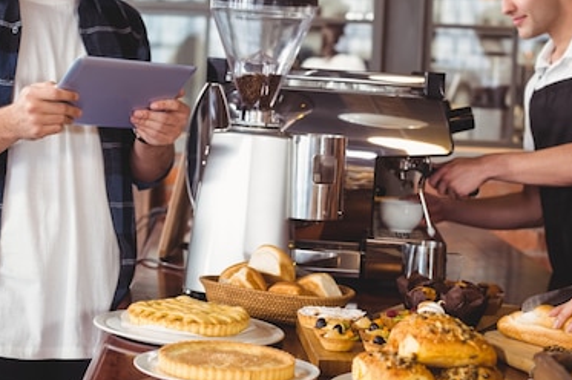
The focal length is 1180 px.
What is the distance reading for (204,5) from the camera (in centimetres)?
455

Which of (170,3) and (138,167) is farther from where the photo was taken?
(170,3)

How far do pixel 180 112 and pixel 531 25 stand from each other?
119 cm

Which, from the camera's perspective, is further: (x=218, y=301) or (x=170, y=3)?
(x=170, y=3)

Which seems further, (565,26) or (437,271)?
(565,26)

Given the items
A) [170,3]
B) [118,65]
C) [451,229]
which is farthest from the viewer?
[170,3]

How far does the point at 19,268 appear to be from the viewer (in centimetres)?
216

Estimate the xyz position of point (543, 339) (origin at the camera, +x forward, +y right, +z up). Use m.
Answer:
(1.62, 0.35, -0.21)

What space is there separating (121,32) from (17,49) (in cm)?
24

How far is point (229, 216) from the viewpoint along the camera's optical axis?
6.74 feet

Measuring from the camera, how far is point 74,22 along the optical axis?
7.50 ft

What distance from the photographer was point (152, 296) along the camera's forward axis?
2.22m

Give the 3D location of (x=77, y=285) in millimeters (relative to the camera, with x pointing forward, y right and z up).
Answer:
(2185, -382, -175)

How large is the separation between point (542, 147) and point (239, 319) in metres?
1.53

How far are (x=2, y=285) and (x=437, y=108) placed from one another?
92 centimetres

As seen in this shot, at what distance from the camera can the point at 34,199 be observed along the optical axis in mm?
2168

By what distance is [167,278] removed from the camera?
246 cm

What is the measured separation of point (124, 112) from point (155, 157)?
0.16m

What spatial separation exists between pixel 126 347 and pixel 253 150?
51cm

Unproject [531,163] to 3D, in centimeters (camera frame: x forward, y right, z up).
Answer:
(272, 57, 6)

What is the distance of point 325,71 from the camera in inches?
96.9

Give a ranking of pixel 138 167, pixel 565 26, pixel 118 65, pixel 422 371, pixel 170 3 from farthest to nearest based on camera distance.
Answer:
pixel 170 3
pixel 565 26
pixel 138 167
pixel 118 65
pixel 422 371

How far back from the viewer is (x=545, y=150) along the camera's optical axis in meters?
2.74
